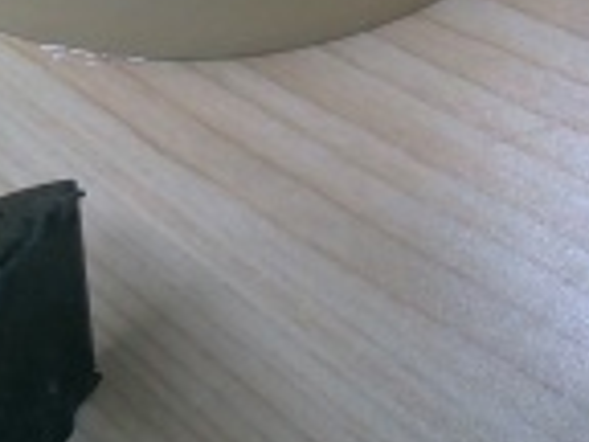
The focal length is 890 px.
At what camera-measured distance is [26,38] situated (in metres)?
0.125

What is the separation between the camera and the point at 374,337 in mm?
104

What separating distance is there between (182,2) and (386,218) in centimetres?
3.7

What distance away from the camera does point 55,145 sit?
11.8 centimetres

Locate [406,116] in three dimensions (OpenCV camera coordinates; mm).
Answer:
(15, -14, 116)

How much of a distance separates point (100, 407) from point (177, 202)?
0.026m

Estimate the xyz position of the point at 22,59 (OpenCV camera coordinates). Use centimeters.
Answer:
(-3.7, -2.3, 12.4)

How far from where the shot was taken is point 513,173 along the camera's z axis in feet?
0.367

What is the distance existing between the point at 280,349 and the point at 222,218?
18mm

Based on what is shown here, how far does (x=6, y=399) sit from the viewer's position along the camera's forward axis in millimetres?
69

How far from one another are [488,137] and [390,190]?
0.050 ft

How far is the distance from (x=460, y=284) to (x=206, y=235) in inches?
1.24

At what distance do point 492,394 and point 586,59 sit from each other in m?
0.049

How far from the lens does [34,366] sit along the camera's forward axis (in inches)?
2.93

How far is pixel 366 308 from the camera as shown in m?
0.106

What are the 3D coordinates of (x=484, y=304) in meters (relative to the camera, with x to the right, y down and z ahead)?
(0.023, 0.010, 0.105)

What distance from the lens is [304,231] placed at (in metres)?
0.110

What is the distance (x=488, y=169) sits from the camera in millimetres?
112
